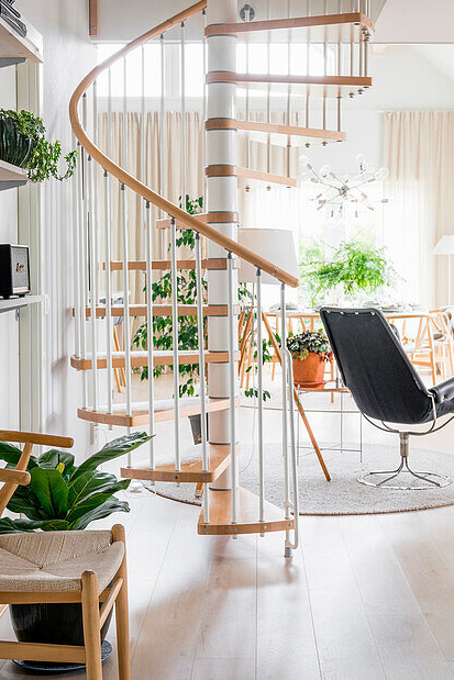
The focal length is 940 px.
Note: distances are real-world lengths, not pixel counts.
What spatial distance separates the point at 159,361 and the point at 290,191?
631 cm

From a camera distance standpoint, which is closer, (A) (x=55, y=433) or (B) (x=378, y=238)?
(A) (x=55, y=433)

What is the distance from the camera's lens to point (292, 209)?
10340 mm

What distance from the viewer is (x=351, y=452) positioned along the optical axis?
5.91 metres

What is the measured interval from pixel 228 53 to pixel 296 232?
5914 millimetres

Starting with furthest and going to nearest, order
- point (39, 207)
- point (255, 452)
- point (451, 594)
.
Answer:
point (255, 452) > point (39, 207) > point (451, 594)

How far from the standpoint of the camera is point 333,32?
490 centimetres

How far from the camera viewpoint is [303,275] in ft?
33.3

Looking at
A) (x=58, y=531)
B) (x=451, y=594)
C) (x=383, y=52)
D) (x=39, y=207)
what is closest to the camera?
(x=58, y=531)

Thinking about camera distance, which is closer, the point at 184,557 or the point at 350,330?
the point at 184,557

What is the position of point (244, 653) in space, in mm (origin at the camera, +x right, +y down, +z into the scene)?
(57, 979, 2980)

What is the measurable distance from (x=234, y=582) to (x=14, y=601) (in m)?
1.43

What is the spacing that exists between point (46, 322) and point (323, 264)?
6197 millimetres

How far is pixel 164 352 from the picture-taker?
4660 millimetres

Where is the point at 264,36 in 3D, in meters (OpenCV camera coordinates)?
(0.18, -1.50, 4.56)

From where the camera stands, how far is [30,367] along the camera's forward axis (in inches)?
166

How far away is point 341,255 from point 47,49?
231 inches

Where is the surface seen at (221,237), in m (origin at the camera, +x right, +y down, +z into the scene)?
(-0.02, -0.40, 3.63)

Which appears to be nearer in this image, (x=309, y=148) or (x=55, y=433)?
(x=55, y=433)

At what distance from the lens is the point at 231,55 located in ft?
14.5

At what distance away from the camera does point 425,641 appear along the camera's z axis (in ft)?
9.94

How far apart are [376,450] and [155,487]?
1.62 meters

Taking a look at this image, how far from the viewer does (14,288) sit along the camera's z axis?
2875 millimetres
